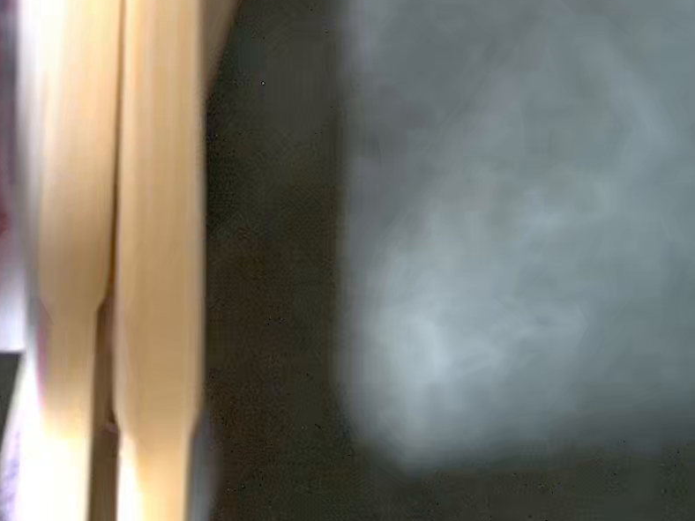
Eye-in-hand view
Prompt: In this picture, how far from the camera is the spot at pixel (462,216)?
Response: 68 mm

Prompt: So how far away from us is the spot at pixel (161,264) in this picture?
Response: 67 mm

Prompt: From where this photo was taken, how far away is the spot at pixel (127,25)?
Response: 70 mm

Prompt: What's the range from the camera to the spot at pixel (193,13)?
Response: 70 mm

Prompt: Estimate the camera's range to the spot at pixel (75,85).
Response: 69 mm

Prompt: How much distance separates the camera from the spot at pixel (85,62)?
Response: 69 mm

Prompt: So how far away from us is the spot at pixel (74,18) in this picture?
Response: 69 mm

Prompt: Estimate the distance that separates the spot at pixel (127,25) and the spot at pixel (462,216).
Response: 43 mm

